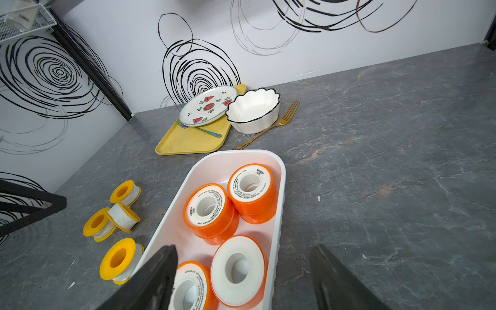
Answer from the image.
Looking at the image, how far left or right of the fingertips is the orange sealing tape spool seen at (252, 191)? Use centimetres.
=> 1.1 right
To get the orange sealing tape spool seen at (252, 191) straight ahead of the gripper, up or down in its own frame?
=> down
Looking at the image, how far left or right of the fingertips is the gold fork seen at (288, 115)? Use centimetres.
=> 10.6 right
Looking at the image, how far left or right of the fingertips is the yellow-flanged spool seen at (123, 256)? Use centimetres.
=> 20.3 left
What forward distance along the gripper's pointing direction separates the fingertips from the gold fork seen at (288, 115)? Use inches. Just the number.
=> 13.8
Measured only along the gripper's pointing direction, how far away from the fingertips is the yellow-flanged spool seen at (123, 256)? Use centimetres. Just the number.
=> 12.5
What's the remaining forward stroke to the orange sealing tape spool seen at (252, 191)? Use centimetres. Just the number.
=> 13.3
